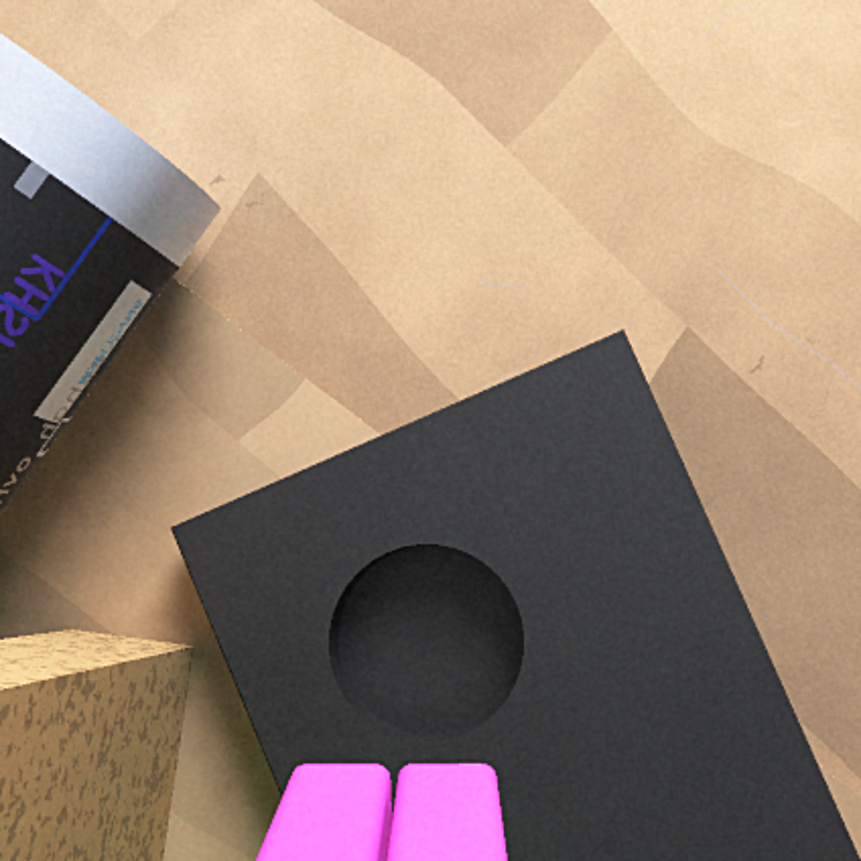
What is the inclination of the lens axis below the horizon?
81°
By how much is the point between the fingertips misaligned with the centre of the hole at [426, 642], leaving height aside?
1.9 cm
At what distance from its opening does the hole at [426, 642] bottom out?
1.1 cm
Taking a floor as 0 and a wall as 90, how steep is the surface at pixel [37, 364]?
65°
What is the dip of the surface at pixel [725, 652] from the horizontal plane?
0°
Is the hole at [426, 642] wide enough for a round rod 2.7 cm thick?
Yes
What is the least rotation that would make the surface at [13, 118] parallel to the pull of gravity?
78°
